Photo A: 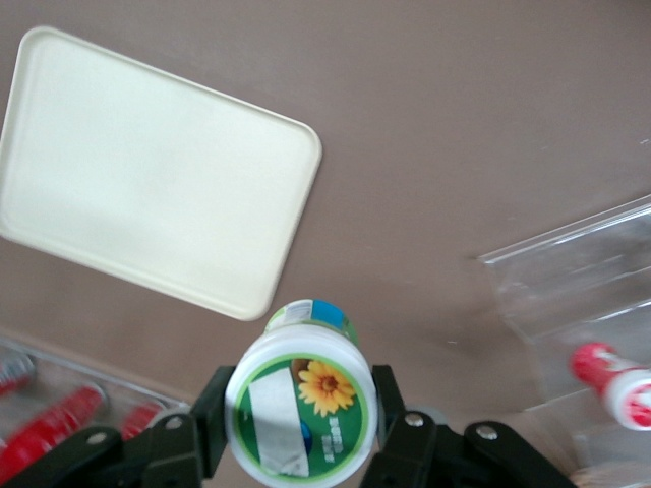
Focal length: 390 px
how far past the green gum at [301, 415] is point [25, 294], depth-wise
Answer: roughly 40.2 centimeters
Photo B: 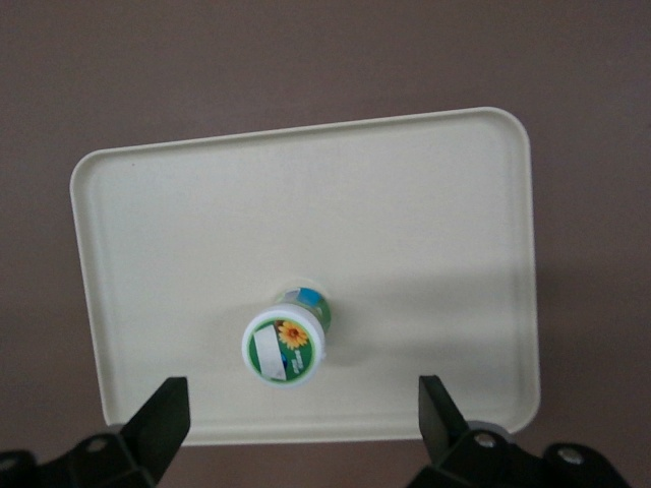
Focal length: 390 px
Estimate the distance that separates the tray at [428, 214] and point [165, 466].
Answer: roughly 25.9 centimeters
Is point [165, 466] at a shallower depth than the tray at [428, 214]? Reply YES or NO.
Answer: YES
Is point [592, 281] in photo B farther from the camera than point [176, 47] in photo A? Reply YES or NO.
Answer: NO
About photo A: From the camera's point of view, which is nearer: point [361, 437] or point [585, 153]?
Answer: point [361, 437]
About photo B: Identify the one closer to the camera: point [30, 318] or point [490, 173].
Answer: point [490, 173]
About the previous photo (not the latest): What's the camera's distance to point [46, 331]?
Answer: roughly 54.3 centimeters
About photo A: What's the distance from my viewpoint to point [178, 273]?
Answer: roughly 52.4 centimeters
